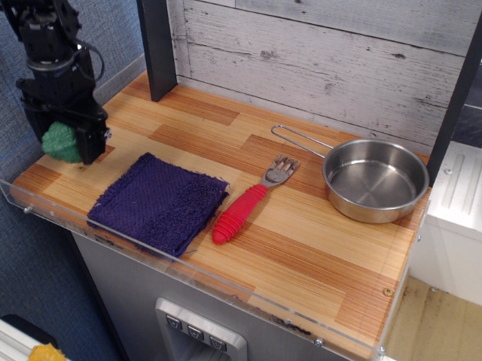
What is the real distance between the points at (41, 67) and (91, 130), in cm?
7.0
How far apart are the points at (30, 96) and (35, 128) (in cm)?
3.3
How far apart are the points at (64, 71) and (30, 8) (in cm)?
5.5
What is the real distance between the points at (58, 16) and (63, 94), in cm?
7.4
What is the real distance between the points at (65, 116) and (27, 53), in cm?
7.2
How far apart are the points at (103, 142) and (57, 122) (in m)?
0.059
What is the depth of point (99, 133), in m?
0.427
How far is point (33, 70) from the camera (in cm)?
38.3
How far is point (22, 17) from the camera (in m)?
0.368
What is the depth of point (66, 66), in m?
0.389
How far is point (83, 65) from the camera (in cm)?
41.8
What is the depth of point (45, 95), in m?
0.415
